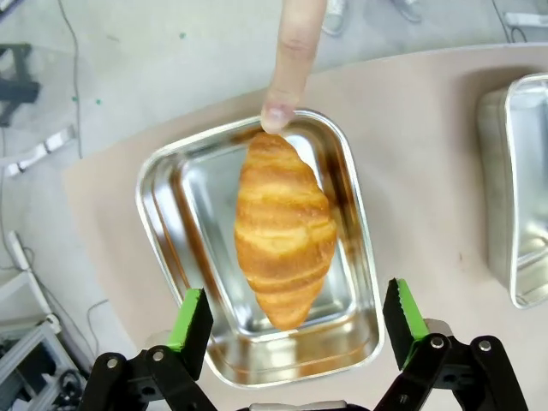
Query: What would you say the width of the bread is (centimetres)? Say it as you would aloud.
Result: Seven centimetres
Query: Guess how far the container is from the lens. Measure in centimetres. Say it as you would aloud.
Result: Twenty centimetres
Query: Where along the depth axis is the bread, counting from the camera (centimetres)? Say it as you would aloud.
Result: Nineteen centimetres
